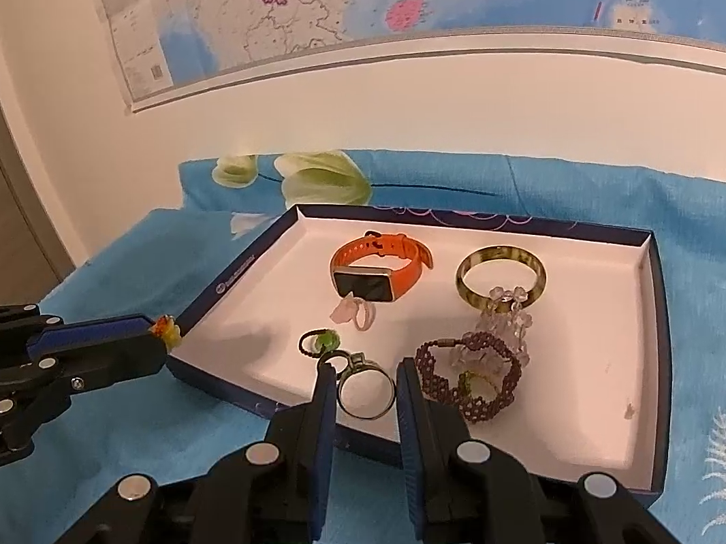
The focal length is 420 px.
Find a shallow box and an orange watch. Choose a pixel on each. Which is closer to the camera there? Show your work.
Shallow box: at (593, 392), depth ~ 18.9 cm
Orange watch: at (374, 284), depth ~ 27.5 cm
Depths: 18.9 < 27.5
Answer: shallow box
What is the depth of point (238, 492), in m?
0.07
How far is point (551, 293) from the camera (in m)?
0.25
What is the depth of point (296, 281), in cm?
32.3
